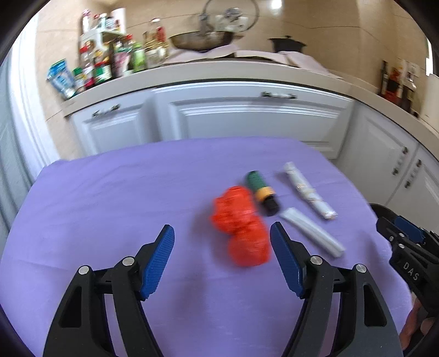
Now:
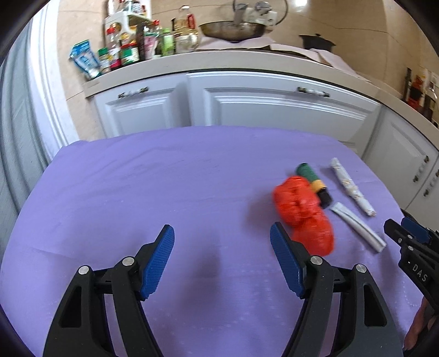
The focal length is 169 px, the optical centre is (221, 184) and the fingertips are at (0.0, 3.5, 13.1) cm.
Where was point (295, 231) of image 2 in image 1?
[230, 240]
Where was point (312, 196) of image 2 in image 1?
[249, 205]
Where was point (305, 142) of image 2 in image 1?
[262, 148]
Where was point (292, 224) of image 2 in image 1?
[228, 233]
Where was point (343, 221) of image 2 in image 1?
[294, 227]
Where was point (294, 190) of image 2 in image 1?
[228, 201]
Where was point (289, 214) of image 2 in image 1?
[220, 225]
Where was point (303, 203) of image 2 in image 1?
[236, 213]
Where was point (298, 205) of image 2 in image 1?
[230, 216]
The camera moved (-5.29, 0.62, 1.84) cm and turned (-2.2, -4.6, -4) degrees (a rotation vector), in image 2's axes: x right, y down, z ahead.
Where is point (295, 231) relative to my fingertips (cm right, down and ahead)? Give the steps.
In image 1: (230, 240)
Lens distortion: too large to triangulate
Depth by eye ≈ 14.8 cm
Right of the camera ≈ 7.2 cm
Down from the camera ≈ 4.6 cm
Offset = (right, down, depth) - fingertips = (7.2, 4.6, 14.8) - (0.0, 3.5, 13.1) = (7.2, 1.1, 1.7) cm
Is that point where the fingertips would close? no
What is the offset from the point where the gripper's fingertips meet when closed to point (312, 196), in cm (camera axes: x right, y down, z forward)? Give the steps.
In image 1: (249, 205)
Lens distortion: too large to triangulate
Depth by eye ≈ 15.3 cm
Right of the camera ≈ 9.2 cm
Down from the camera ≈ 1.2 cm
Offset = (right, down, depth) - fingertips = (9.2, 1.2, 15.3) - (0.0, 3.5, 13.1) = (9.2, -2.3, 2.2) cm
Is that point where the fingertips would close? no
